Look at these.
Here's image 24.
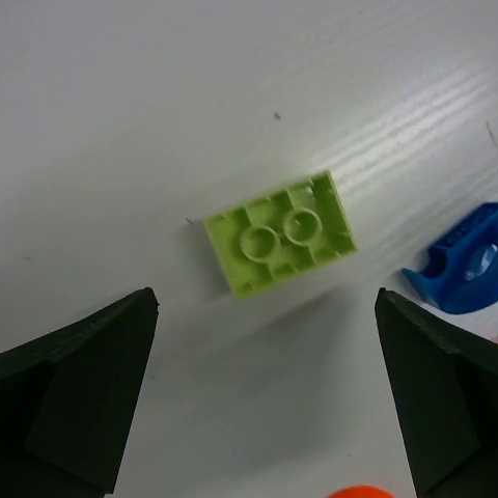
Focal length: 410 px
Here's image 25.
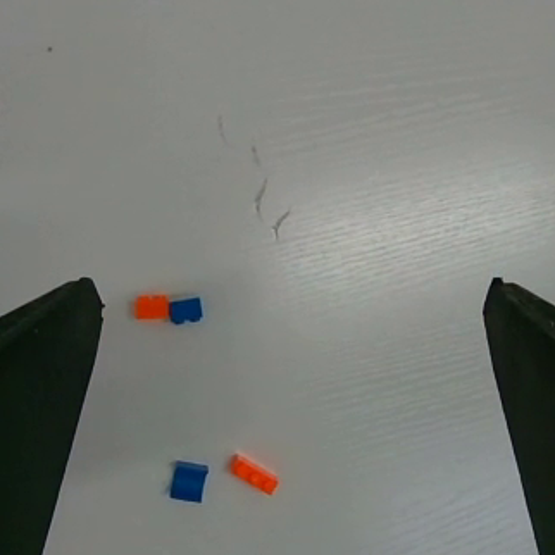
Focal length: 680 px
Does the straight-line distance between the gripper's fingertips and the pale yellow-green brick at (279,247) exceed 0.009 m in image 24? Yes
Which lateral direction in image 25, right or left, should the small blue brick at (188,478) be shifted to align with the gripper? right
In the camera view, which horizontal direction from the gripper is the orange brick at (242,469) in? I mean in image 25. left
